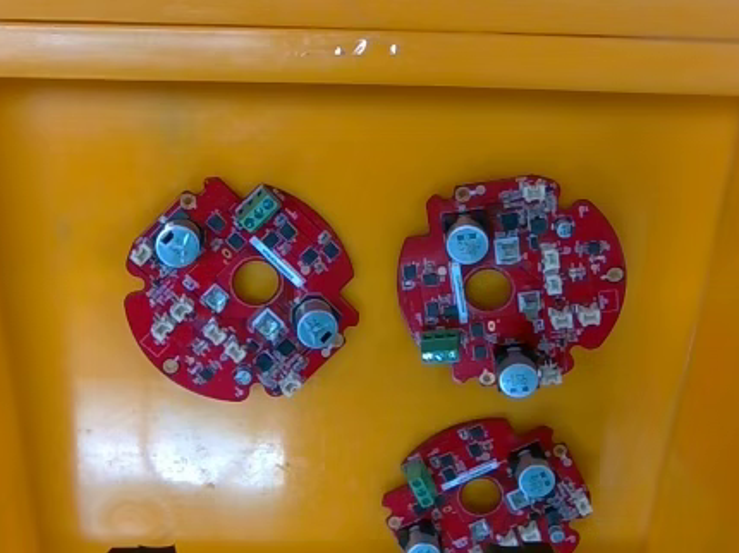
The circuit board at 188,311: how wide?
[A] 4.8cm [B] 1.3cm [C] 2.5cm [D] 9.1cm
D
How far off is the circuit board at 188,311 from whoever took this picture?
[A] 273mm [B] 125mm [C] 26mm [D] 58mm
A
